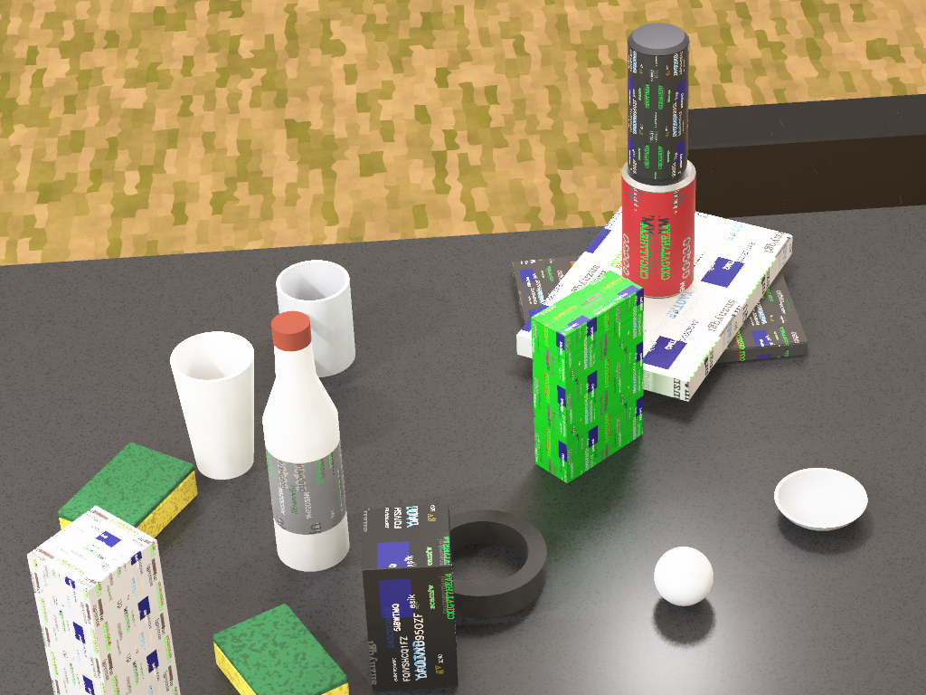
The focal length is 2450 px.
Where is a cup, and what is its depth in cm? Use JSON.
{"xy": [217, 401], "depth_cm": 204.7}
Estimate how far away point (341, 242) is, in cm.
382.1
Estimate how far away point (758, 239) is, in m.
2.302
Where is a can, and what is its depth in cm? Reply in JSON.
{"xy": [657, 101], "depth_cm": 211.1}
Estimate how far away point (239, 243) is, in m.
3.828
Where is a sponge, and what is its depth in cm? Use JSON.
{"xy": [137, 490], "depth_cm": 204.9}
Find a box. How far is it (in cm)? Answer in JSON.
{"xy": [410, 597], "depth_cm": 183.7}
